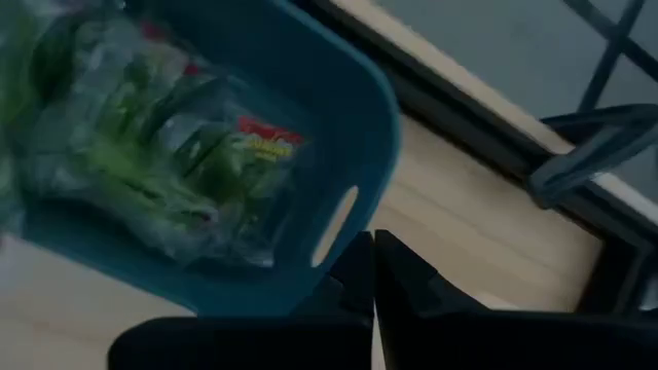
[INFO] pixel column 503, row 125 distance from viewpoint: 7 inches
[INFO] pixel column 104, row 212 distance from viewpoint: 5 inches
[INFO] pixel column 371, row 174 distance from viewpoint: 5 inches
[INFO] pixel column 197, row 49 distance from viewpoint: 5 inches
